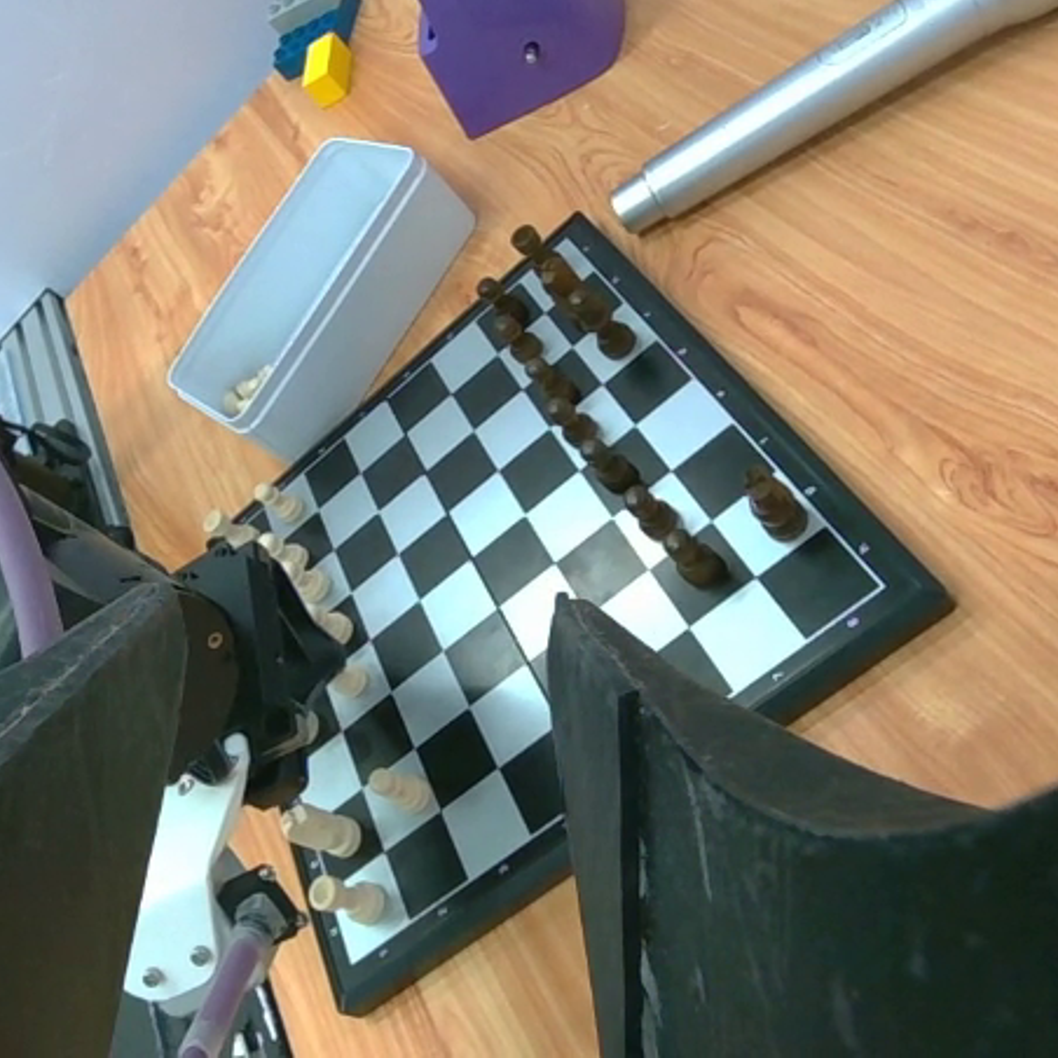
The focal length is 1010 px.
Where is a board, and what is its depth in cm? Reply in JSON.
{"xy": [464, 525], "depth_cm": 47.8}
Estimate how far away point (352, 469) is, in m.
0.545
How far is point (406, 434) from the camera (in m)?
0.531
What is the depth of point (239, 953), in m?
0.302
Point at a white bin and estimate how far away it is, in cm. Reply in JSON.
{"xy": [394, 221], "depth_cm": 56.0}
